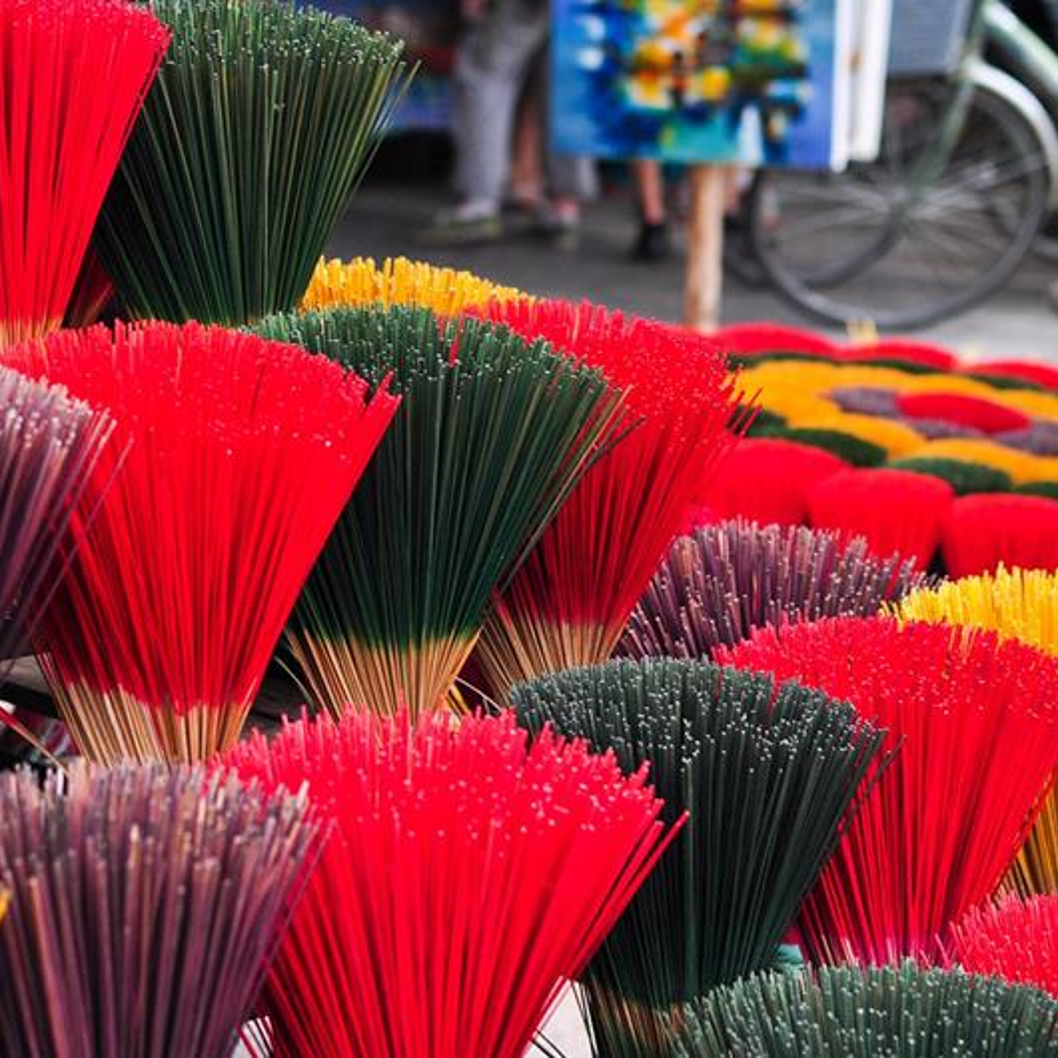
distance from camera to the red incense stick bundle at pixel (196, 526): 204 centimetres
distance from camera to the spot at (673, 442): 230 centimetres
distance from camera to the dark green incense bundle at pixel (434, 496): 214 centimetres
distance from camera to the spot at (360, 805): 190 centimetres
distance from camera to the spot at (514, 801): 190 centimetres
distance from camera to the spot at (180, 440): 201 centimetres
